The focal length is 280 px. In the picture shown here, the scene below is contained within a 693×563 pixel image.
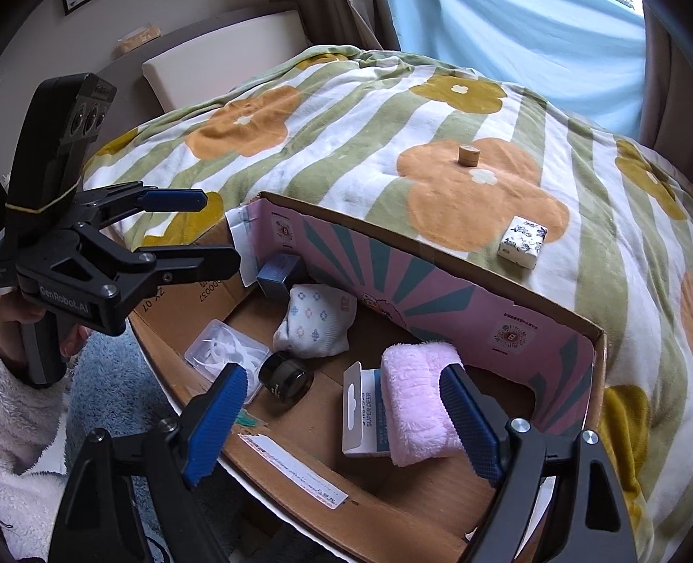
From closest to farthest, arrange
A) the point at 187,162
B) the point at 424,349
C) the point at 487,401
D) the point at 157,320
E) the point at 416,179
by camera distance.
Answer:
the point at 487,401 → the point at 424,349 → the point at 157,320 → the point at 416,179 → the point at 187,162

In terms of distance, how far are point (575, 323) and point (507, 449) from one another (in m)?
0.12

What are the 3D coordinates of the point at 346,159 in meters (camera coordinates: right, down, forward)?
(0.001, -0.193, 0.410)

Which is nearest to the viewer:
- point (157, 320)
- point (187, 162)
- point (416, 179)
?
point (157, 320)

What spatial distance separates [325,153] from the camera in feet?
1.42

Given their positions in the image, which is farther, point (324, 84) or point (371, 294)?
point (324, 84)

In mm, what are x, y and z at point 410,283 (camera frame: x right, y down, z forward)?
(46, 1, 197)

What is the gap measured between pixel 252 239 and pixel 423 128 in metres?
0.38

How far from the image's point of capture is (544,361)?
0.16 meters

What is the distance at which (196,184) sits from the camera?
0.43 meters

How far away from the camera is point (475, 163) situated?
0.36 metres

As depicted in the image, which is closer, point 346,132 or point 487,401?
point 487,401

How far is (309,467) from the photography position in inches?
5.39

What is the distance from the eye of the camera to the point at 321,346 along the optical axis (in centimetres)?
21.8

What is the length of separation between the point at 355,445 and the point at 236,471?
0.280ft

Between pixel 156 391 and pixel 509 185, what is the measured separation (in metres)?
0.51

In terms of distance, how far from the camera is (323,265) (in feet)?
0.83

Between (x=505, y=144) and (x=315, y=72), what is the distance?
47.4 centimetres

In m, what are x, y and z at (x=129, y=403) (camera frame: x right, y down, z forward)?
(-0.227, 0.125, 0.200)

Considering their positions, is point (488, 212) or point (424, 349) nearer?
point (424, 349)

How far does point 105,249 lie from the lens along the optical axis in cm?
8.9

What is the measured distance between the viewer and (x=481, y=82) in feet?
1.77

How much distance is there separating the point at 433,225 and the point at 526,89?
651mm
